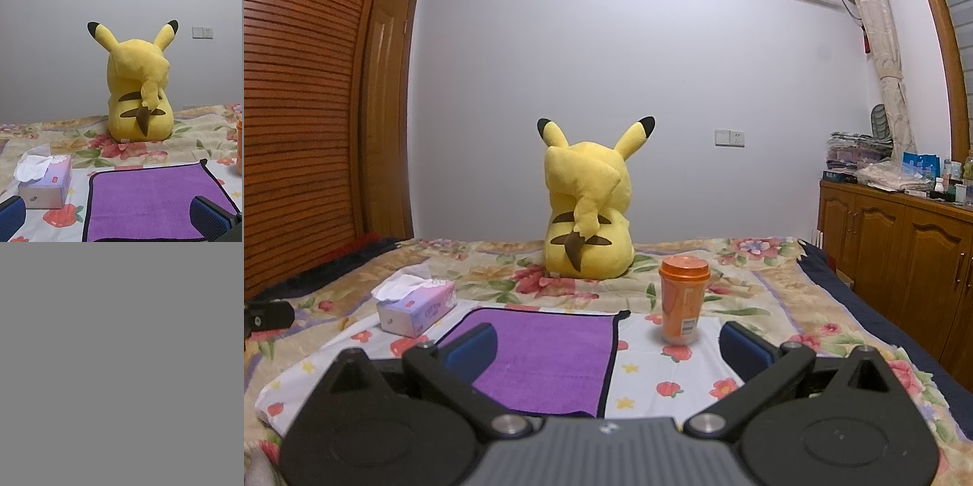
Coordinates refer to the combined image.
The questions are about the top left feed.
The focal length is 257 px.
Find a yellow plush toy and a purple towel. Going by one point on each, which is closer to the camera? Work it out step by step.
Yellow plush toy: pixel (140, 87), depth ≈ 83.8 cm
Purple towel: pixel (152, 200), depth ≈ 50.4 cm
Depths: 50.4 < 83.8
Closer to the camera: purple towel
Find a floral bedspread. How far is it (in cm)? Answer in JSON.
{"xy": [176, 149], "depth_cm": 79.7}
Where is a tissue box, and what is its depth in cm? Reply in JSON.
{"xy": [47, 183], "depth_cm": 48.5}
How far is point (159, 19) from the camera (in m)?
1.689
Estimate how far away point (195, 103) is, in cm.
191.5
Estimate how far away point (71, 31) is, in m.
1.693
